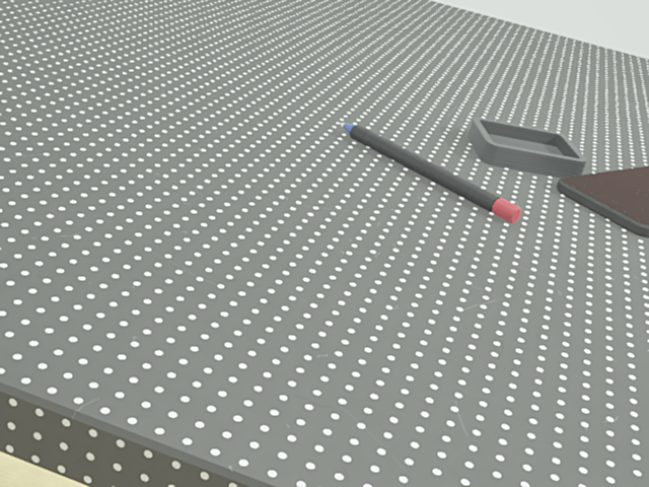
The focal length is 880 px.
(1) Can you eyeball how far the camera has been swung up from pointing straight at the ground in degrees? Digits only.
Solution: 64
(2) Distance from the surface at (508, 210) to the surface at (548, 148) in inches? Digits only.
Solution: 6
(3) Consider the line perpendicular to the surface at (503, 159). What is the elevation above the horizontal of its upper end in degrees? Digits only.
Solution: 0
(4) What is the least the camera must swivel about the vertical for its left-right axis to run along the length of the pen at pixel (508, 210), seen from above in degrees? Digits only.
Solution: 45
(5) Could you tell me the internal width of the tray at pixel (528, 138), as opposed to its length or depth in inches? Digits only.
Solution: 2
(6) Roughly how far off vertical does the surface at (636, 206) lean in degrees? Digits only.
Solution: 90
